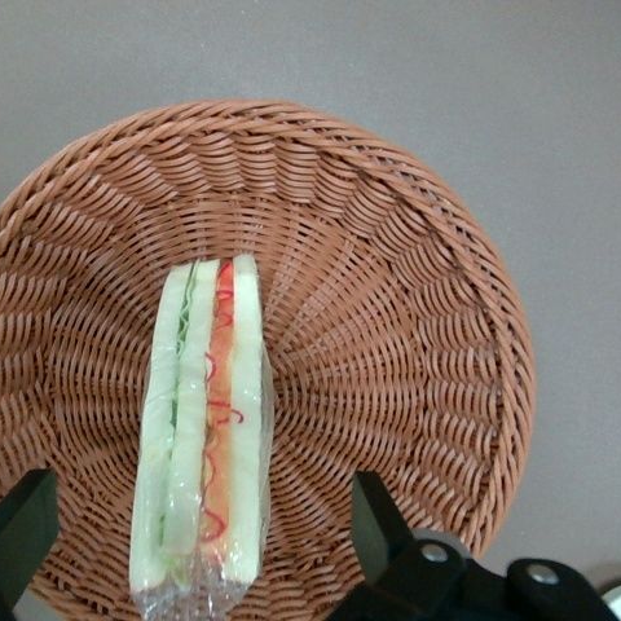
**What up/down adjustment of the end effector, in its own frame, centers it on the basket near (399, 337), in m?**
Up: 0.022 meters.

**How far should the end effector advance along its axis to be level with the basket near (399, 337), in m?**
0.120 meters.

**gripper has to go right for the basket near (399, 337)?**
Yes.

